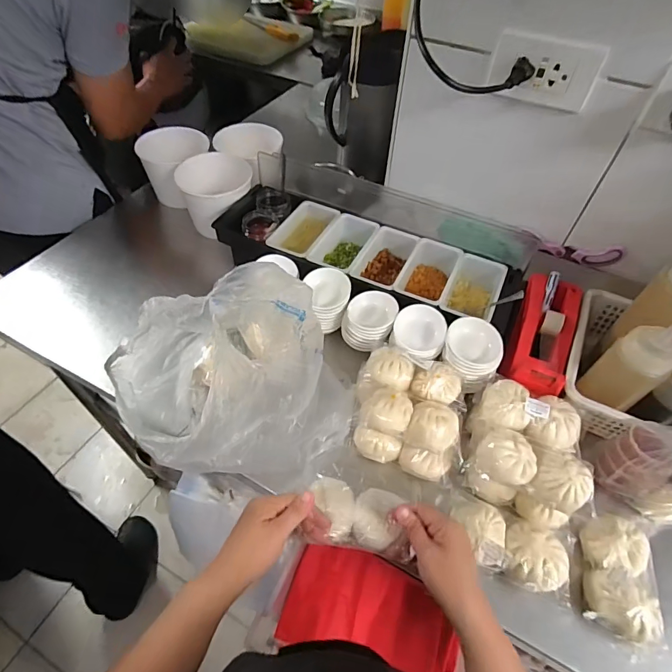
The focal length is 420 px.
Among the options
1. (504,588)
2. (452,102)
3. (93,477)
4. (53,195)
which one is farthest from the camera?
(93,477)

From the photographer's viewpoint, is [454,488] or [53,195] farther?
[53,195]

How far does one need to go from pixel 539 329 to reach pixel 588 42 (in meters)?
0.34

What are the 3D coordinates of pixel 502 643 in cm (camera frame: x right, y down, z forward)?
(14.3, 26.5, 35.9)

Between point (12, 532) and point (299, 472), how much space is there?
762 millimetres

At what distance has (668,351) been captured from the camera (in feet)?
1.52

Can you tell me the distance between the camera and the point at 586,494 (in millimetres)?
445

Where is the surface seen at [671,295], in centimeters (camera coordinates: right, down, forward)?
(39.5, -4.7, 49.1)

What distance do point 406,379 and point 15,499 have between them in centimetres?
87.8

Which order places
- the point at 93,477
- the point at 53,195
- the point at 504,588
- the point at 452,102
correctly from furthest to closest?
the point at 93,477 > the point at 53,195 > the point at 452,102 > the point at 504,588

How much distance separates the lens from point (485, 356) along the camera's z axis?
56.4 centimetres

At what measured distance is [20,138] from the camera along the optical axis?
706mm

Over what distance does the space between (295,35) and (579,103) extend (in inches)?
44.77

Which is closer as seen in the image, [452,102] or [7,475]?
[452,102]

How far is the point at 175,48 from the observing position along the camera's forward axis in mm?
1012

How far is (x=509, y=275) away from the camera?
25.65 inches

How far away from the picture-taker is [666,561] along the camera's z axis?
0.53 meters

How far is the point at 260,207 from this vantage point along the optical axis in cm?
73.2

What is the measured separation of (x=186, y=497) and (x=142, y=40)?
1065mm

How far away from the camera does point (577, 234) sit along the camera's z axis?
626mm

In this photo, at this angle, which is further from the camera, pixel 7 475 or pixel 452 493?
pixel 7 475

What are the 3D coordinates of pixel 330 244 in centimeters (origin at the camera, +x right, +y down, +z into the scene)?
(-1.0, -15.7, 71.3)

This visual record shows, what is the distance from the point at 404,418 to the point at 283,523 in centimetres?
18.0
